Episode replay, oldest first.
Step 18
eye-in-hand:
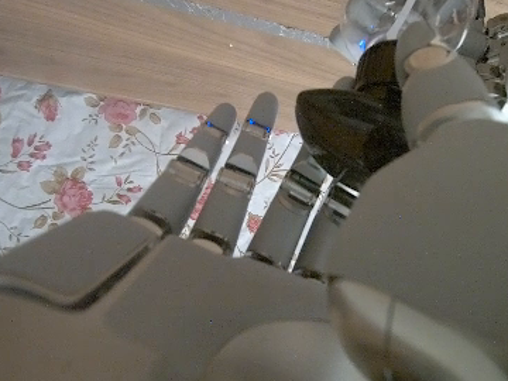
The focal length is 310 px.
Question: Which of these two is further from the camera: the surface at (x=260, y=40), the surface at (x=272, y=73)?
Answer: the surface at (x=272, y=73)

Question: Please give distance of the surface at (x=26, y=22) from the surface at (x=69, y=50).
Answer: approximately 5.0 centimetres

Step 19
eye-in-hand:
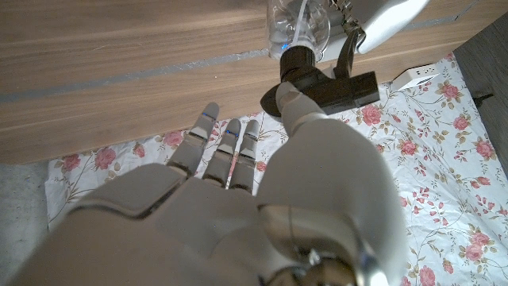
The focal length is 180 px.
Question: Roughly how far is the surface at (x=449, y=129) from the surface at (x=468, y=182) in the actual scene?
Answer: approximately 19.8 centimetres

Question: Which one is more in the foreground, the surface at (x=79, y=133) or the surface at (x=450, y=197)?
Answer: the surface at (x=79, y=133)

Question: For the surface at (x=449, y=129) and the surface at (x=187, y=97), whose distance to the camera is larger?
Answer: the surface at (x=449, y=129)

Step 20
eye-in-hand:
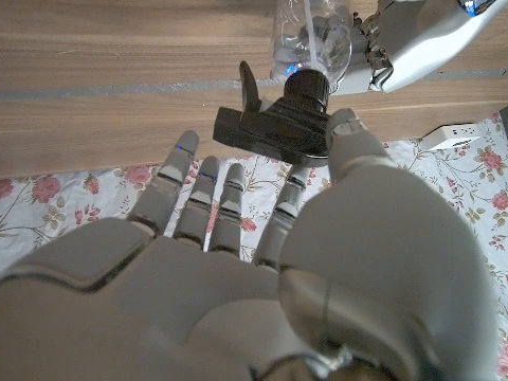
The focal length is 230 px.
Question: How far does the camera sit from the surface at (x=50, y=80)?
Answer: approximately 32.3 centimetres

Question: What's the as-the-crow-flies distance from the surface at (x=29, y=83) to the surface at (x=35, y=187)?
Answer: approximately 32.3 centimetres

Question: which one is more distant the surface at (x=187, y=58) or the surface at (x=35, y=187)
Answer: the surface at (x=35, y=187)

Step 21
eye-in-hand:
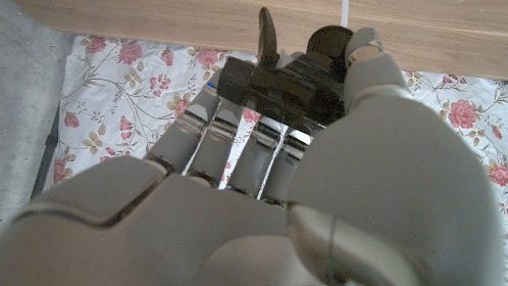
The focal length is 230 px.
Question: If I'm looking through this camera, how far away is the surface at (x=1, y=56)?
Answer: approximately 49.3 centimetres

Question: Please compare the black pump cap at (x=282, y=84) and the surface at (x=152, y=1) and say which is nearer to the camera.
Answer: the black pump cap at (x=282, y=84)

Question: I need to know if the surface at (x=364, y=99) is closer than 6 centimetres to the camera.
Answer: no

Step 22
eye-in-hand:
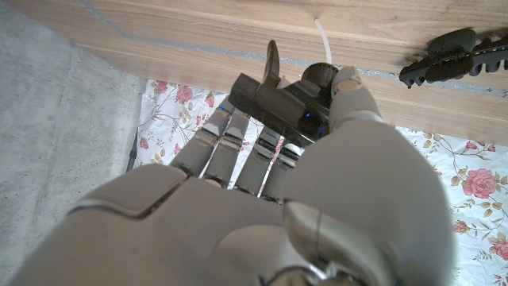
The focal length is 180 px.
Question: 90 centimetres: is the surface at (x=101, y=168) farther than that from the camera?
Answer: no

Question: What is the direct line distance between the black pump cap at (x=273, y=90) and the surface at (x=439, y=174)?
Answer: approximately 68.2 centimetres

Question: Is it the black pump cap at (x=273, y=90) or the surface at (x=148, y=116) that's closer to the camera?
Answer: the black pump cap at (x=273, y=90)

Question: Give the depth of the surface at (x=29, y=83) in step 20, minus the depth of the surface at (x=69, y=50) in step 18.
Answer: -12.4 centimetres

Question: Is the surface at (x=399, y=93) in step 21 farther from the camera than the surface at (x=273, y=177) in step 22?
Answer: no

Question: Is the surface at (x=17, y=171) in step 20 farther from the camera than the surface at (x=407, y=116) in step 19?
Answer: no

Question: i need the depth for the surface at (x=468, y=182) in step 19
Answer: approximately 68.9 centimetres

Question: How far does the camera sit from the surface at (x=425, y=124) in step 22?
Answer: approximately 46.6 centimetres

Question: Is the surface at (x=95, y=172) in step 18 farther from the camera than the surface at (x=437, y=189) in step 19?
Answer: no

